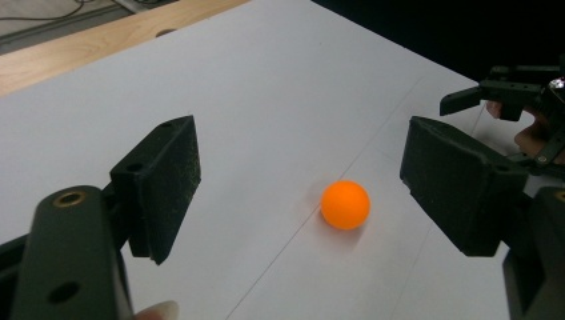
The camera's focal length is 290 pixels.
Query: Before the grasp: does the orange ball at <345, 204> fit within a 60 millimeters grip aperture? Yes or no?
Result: Yes
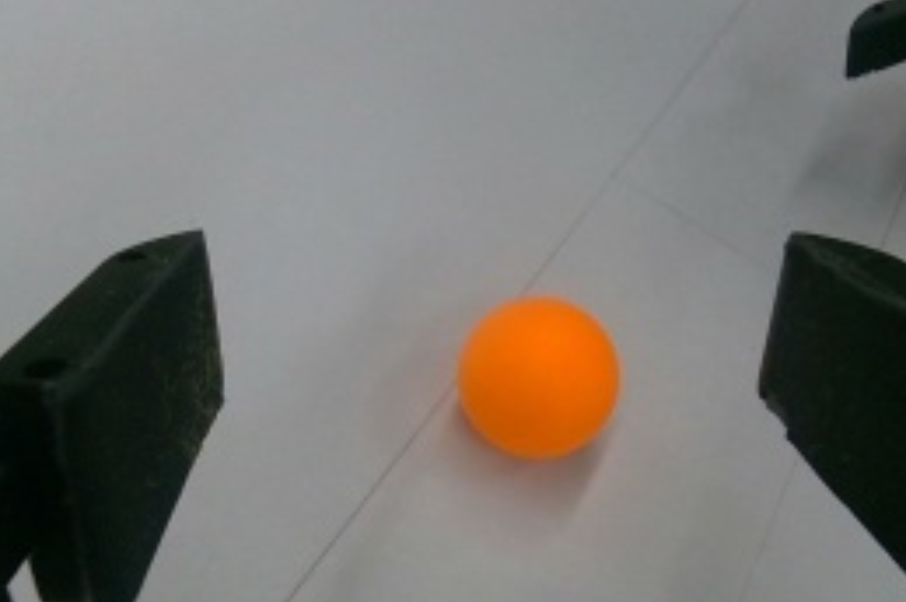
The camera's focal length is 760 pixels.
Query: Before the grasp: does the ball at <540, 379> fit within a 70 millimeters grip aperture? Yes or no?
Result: Yes
